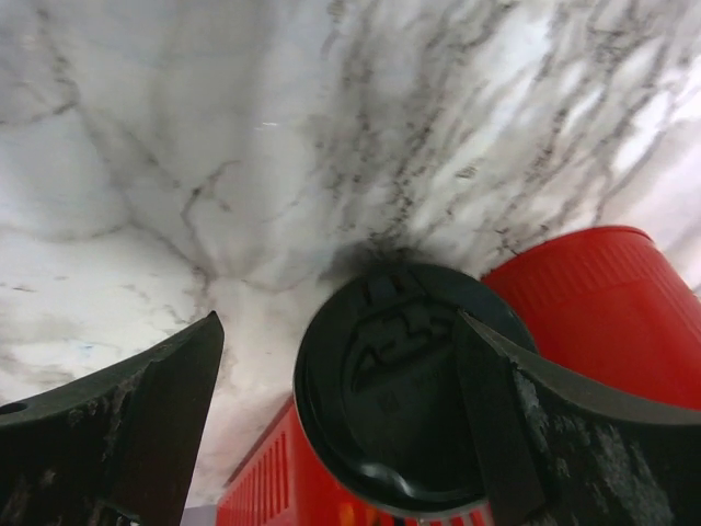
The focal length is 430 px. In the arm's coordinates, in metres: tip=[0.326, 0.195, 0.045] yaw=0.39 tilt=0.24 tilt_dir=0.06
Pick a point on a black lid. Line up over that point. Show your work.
Black lid: at (378, 395)
Spot straight below the gripper: (320, 256)
Gap right in the image ~ 0.010 m
Gap up in the image ~ -0.014 m
Image right, in the arm's axes = (cos(yaw), sin(yaw)) = (cos(0.39), sin(0.39)) = (0.925, 0.380)
Image up, in the arm's axes = (-sin(yaw), cos(yaw)) = (-0.380, 0.925)
Move = gap right * image right + gap up * image up = 0.010 * (0.925, 0.380) + (-0.014) * (-0.380, 0.925) = (0.015, -0.009) m
Target = tip + move = (0.326, 0.195) + (0.015, -0.009) = (0.341, 0.186) m
Length of the move = sqrt(0.015**2 + (-0.009)**2) = 0.017 m
Lined up before the move (within 0.02 m)? 0.017 < 0.02, so yes
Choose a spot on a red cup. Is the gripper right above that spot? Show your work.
Red cup: at (607, 309)
Spot straight below the gripper: (320, 256)
Gap right in the image ~ 0.109 m
Gap up in the image ~ -0.019 m
Image right, in the arm's axes = (cos(yaw), sin(yaw)) = (cos(0.39), sin(0.39)) = (0.925, 0.380)
Image up, in the arm's axes = (-sin(yaw), cos(yaw)) = (-0.380, 0.925)
Move = gap right * image right + gap up * image up = 0.109 * (0.925, 0.380) + (-0.019) * (-0.380, 0.925) = (0.108, 0.024) m
Target = tip + move = (0.326, 0.195) + (0.108, 0.024) = (0.434, 0.219) m
Length of the move = sqrt(0.108**2 + 0.024**2) = 0.111 m
Lined up (within 0.02 m)? 0.111 >= 0.02, so no
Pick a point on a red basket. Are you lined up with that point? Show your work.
Red basket: at (280, 487)
Spot straight below the gripper: (320, 256)
Gap right in the image ~ -0.044 m
Gap up in the image ~ -0.149 m
Image right, in the arm's axes = (cos(yaw), sin(yaw)) = (cos(0.39), sin(0.39)) = (0.925, 0.380)
Image up, in the arm's axes = (-sin(yaw), cos(yaw)) = (-0.380, 0.925)
Move = gap right * image right + gap up * image up = -0.044 * (0.925, 0.380) + (-0.149) * (-0.380, 0.925) = (0.016, -0.155) m
Target = tip + move = (0.326, 0.195) + (0.016, -0.155) = (0.342, 0.040) m
Length of the move = sqrt(0.016**2 + (-0.155)**2) = 0.156 m
Lined up (within 0.02 m)? 0.156 >= 0.02, so no
